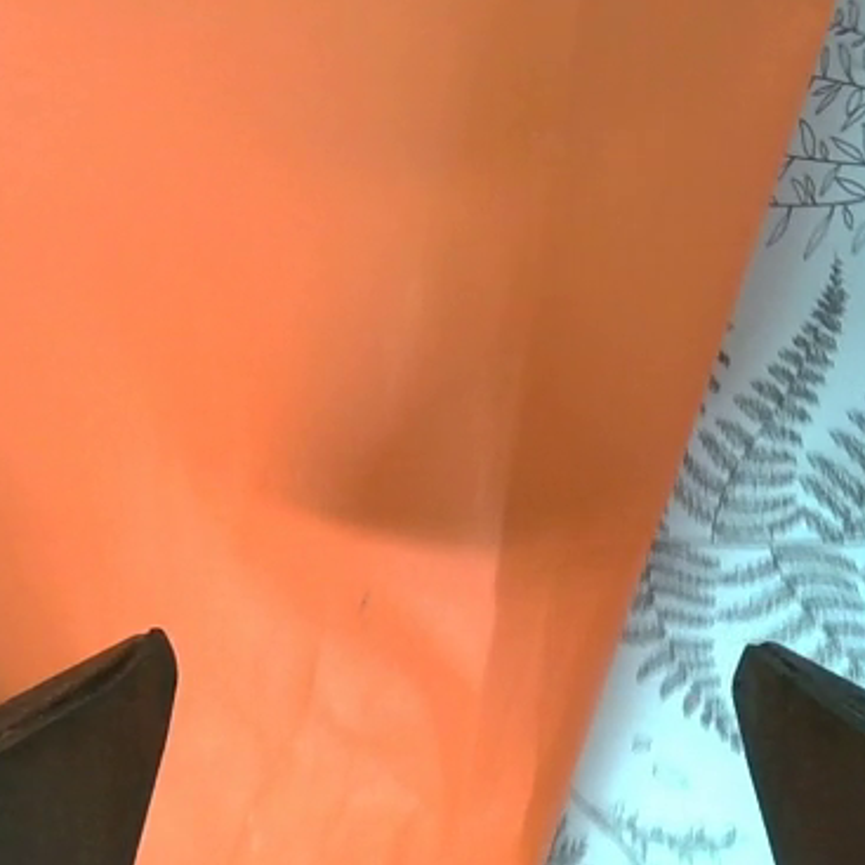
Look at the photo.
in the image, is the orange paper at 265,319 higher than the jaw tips Yes.
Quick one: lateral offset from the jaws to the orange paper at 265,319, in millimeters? Left: 37 mm.
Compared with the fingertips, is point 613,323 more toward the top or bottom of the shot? Top.
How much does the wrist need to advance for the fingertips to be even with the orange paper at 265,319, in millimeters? 69 mm.
